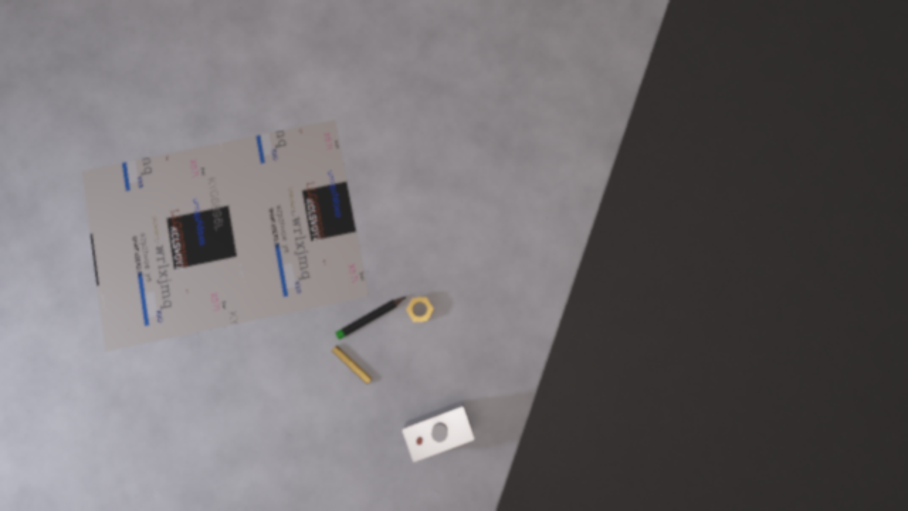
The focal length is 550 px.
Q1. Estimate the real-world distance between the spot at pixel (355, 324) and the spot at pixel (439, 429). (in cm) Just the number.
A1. 14.9

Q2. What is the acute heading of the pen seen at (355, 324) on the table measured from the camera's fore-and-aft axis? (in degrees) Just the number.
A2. 62

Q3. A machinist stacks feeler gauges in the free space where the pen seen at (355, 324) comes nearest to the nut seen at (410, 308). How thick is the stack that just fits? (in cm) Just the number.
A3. 0.7

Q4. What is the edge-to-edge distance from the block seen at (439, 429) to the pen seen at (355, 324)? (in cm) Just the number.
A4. 11.2

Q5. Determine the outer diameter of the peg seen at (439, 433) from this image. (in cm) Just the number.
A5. 1.7

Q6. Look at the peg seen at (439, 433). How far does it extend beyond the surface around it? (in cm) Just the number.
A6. 1.8

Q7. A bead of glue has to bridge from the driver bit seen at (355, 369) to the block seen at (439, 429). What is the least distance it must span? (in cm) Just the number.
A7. 5.8

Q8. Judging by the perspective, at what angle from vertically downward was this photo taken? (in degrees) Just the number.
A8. 7

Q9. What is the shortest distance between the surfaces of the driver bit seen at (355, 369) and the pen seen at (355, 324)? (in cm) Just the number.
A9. 0.6

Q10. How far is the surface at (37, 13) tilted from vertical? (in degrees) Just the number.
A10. 90

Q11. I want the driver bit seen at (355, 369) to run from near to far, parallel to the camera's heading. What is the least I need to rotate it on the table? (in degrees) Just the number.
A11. 47

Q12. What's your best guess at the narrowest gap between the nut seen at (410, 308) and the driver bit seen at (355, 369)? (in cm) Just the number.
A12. 7.5

